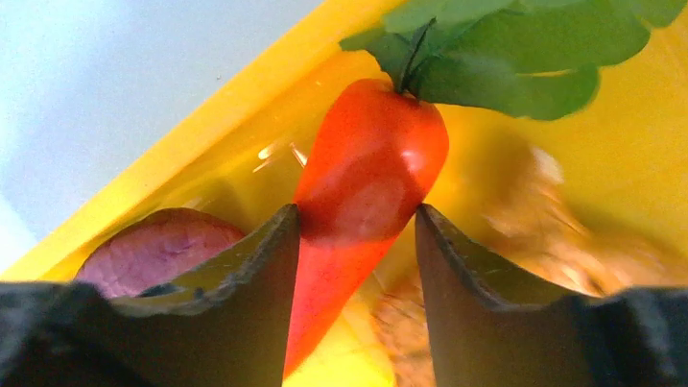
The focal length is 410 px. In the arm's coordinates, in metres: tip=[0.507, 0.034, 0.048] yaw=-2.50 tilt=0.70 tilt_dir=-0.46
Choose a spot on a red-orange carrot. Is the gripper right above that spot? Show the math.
Red-orange carrot: pixel (367, 176)
Where the gripper would land: (358, 214)
Error right in the picture ≈ 0.009 m
Error up in the picture ≈ 0.019 m
Picture right, in the arm's axes = (cos(yaw), sin(yaw)) = (cos(-2.50), sin(-2.50)) = (-0.801, -0.598)
Picture up, in the arm's axes = (-sin(yaw), cos(yaw)) = (0.598, -0.801)
Move = error right · picture right + error up · picture up = 0.009 · (-0.801, -0.598) + 0.019 · (0.598, -0.801) = (0.004, -0.021) m
New position = tip + move = (0.507, 0.034) + (0.004, -0.021) = (0.511, 0.013) m
Distance to move = √(0.004² + (-0.021)²) = 0.021 m
Lined up (within 0.02 m)? 0.021 ≥ 0.02, so no
